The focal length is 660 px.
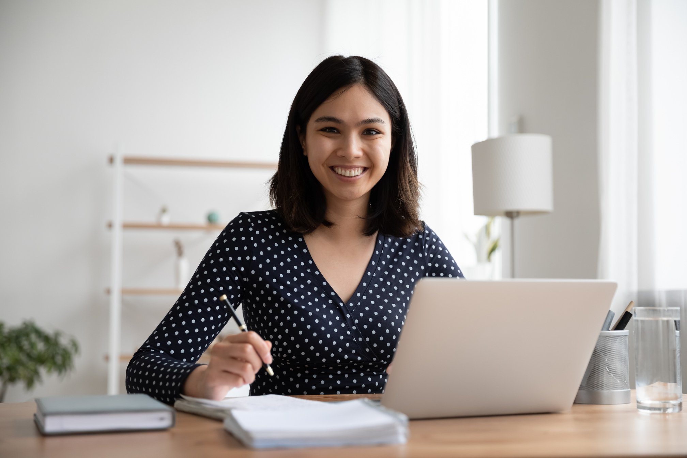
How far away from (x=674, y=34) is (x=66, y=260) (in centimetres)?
350

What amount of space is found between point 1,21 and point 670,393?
4.34 meters

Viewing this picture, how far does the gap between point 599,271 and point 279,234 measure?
1326 mm

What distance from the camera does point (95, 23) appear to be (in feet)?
13.8

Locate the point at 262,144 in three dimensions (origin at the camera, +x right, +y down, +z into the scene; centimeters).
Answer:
(-54, -56, 437)

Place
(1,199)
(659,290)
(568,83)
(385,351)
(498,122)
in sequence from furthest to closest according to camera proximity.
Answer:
(1,199)
(498,122)
(568,83)
(659,290)
(385,351)

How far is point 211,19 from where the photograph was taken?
4.39 m

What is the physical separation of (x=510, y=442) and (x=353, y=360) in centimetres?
63

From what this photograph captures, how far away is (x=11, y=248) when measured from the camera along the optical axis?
13.1 ft

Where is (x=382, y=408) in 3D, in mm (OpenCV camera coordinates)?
(48, 220, 810)

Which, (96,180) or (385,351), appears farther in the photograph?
(96,180)

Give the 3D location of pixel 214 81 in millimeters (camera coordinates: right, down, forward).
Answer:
(-853, -977, 4352)

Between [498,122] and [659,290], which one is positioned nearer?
[659,290]

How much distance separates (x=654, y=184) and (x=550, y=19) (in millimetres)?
1112

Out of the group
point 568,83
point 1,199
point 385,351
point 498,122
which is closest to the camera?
point 385,351

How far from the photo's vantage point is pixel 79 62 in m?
4.18

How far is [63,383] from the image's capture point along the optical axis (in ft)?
13.2

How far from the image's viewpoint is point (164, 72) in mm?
4285

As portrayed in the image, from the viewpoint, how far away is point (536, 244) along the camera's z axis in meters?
3.04

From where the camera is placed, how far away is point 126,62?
4.24m

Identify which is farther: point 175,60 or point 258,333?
point 175,60

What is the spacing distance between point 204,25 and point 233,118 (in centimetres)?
65

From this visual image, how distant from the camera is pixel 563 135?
2814mm
